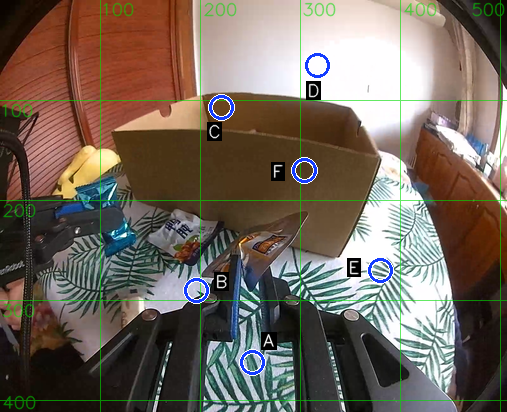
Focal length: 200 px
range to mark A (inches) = 5
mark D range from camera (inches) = 54
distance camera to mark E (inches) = 7
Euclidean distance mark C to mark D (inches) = 66
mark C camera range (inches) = 14
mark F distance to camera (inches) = 6
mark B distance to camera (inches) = 7
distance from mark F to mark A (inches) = 6
